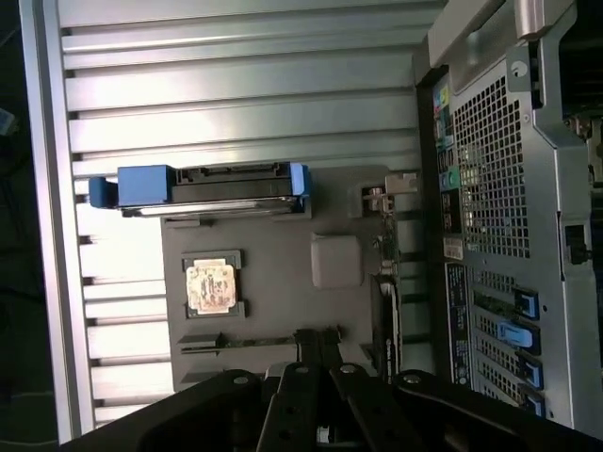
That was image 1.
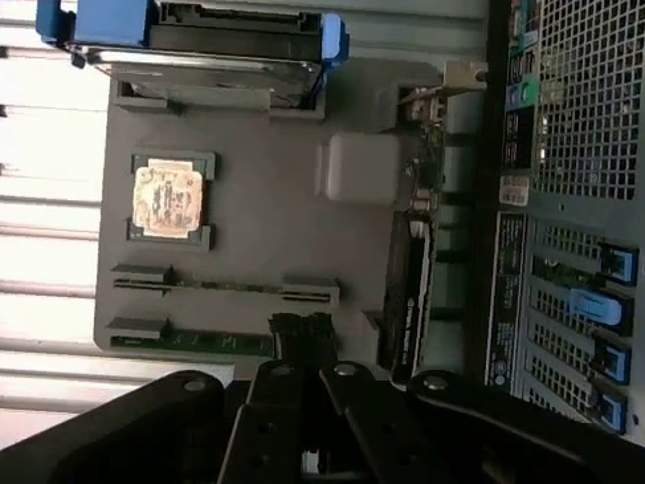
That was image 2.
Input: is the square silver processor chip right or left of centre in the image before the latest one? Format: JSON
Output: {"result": "left"}
